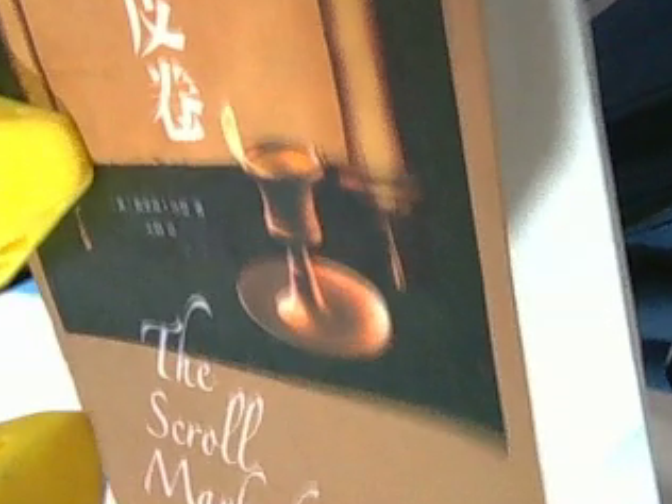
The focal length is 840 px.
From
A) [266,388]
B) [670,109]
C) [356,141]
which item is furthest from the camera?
[670,109]

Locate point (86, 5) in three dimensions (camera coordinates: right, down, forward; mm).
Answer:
(-47, -46, 158)

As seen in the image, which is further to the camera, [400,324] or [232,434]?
[232,434]

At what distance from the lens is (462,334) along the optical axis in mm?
131

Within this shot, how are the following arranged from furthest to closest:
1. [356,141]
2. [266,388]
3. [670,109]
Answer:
[670,109] > [266,388] > [356,141]

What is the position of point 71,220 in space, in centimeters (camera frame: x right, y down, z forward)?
(-5.9, -0.8, 19.7)

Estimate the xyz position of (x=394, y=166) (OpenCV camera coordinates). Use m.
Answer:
(0.009, -0.013, 0.125)

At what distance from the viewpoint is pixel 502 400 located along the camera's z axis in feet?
0.429

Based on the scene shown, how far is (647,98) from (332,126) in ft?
0.605

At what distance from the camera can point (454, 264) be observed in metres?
0.125

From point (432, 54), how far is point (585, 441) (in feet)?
0.228

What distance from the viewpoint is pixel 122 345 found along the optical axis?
0.204m

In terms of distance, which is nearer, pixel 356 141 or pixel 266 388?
pixel 356 141

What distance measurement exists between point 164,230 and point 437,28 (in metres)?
0.082

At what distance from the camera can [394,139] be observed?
4.84 inches

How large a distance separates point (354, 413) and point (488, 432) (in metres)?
0.030

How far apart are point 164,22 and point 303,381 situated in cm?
7.1

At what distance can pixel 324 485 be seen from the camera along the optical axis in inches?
6.70

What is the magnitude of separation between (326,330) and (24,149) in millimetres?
77

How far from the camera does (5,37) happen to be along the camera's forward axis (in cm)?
18.3

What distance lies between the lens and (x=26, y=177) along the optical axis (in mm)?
182

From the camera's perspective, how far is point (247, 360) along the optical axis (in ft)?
0.567

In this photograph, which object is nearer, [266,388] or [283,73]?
[283,73]
